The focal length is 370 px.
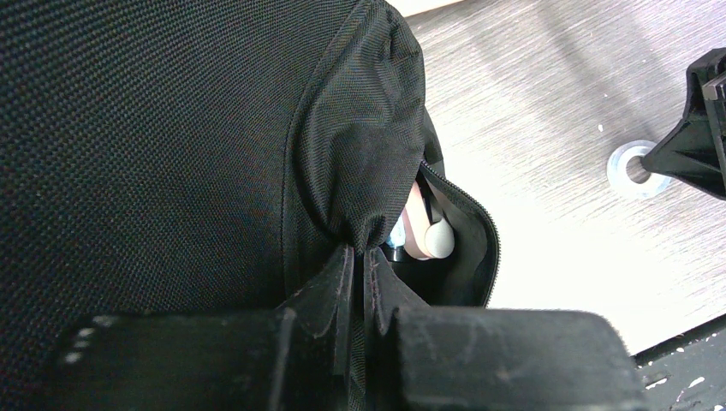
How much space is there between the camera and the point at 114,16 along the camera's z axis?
0.295ft

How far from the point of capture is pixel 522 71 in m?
0.330

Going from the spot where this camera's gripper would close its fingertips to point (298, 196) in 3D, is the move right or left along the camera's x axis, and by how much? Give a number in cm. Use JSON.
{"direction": "left", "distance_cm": 2.4}

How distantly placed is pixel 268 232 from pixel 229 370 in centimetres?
11.3

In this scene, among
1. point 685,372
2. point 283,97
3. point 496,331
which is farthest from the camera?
point 685,372

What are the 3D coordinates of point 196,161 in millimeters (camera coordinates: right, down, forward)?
(-50, -14, 112)

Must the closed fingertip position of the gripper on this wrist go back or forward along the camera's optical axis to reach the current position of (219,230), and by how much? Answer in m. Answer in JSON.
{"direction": "back", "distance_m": 0.029}

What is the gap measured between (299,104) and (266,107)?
1.7 centimetres

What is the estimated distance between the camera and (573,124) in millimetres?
326

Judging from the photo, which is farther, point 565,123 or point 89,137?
point 565,123

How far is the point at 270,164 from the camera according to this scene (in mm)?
140

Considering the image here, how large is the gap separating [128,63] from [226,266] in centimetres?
6.6

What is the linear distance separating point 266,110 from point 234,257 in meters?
0.054

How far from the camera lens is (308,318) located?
0.252 feet

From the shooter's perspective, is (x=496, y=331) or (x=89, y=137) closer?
(x=496, y=331)

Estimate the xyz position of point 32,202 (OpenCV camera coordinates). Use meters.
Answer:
(-0.070, -0.001, 0.077)

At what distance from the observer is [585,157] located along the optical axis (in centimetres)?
32.5

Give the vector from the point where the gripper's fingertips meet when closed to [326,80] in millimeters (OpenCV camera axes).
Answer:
(-12, -70, 3)

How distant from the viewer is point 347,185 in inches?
5.80

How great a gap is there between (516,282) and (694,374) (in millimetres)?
169

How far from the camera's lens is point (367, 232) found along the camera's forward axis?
0.137 metres

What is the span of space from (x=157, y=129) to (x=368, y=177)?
76 millimetres

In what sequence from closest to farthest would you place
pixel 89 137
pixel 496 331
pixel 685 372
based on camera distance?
1. pixel 496 331
2. pixel 89 137
3. pixel 685 372

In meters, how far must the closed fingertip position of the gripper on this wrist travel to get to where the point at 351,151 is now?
0.042

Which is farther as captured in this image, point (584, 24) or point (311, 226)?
point (584, 24)

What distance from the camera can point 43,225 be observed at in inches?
3.12

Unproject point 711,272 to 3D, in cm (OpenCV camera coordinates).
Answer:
(30.2, 5.8, 31.8)
